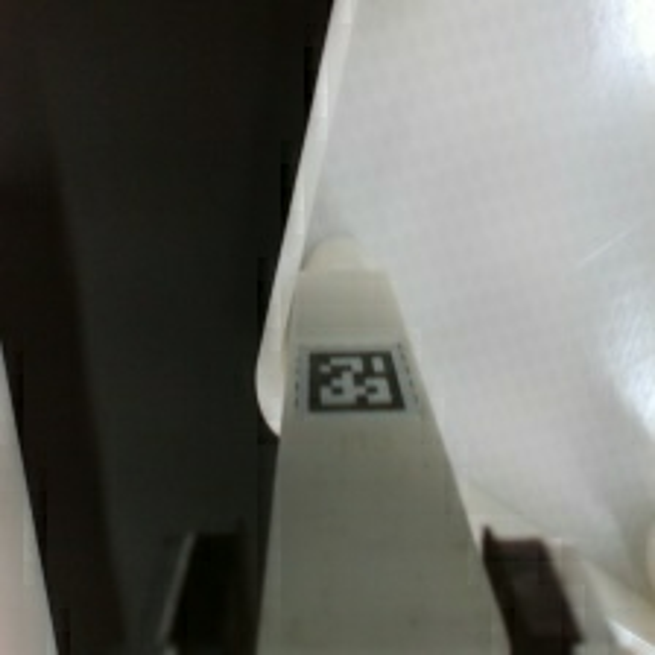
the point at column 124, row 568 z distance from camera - 0.198 m.
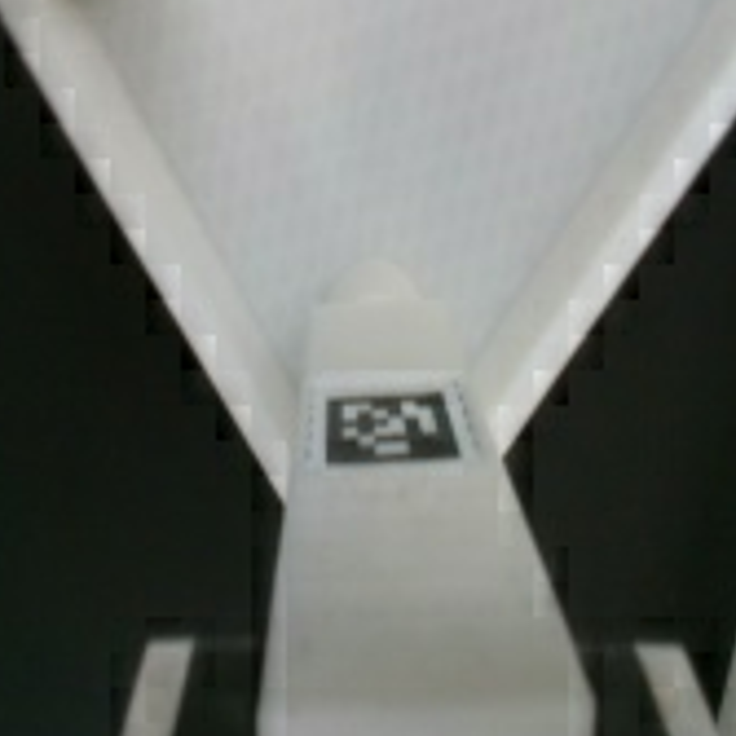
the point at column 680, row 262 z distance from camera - 0.189 m.
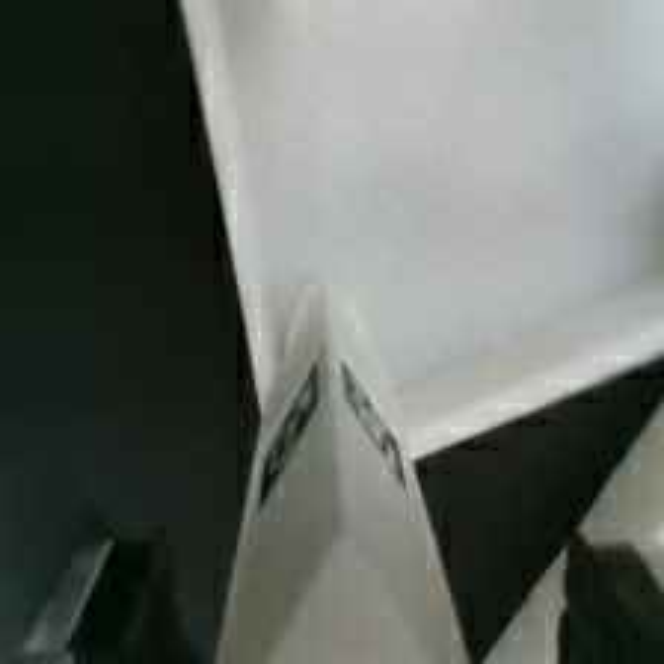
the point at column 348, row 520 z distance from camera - 0.065 m.
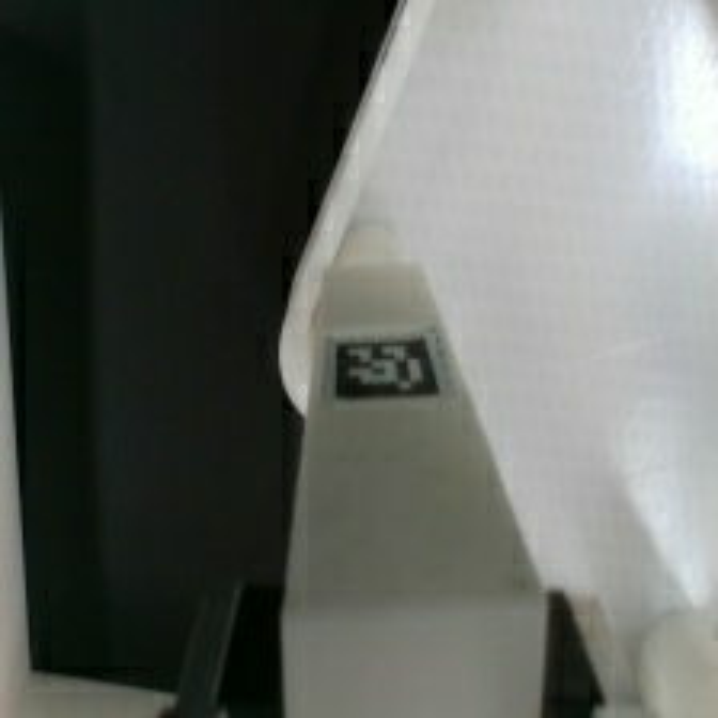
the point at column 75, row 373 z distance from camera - 0.191 m.
